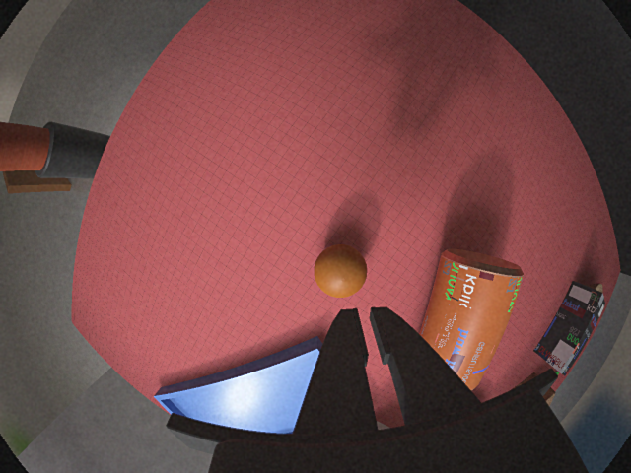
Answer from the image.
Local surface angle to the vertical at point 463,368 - 69 deg
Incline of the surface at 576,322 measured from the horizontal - 90 deg
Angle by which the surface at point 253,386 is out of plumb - 90 deg
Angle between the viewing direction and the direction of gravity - 8 deg
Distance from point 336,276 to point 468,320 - 99 millimetres
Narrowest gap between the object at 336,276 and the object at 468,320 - 57 millimetres
